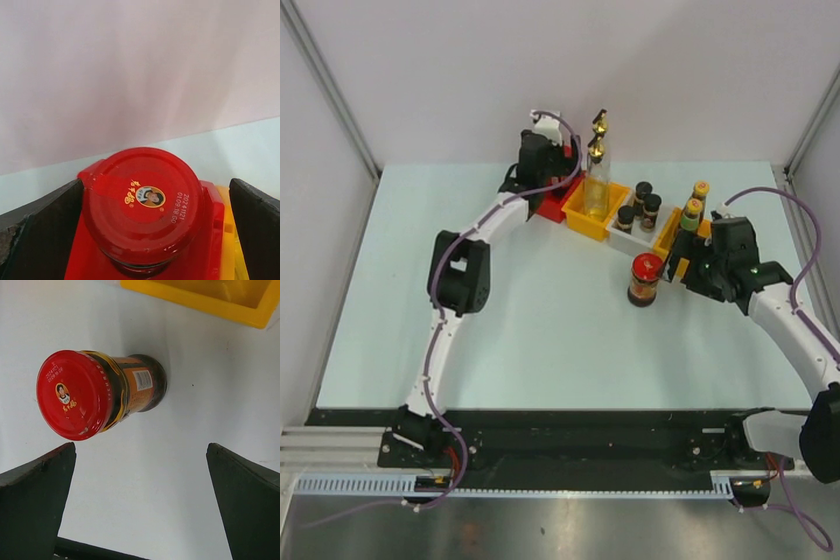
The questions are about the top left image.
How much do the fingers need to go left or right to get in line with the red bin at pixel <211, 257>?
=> right by 4.0 cm
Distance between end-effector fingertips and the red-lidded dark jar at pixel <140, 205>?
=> 2.5 cm
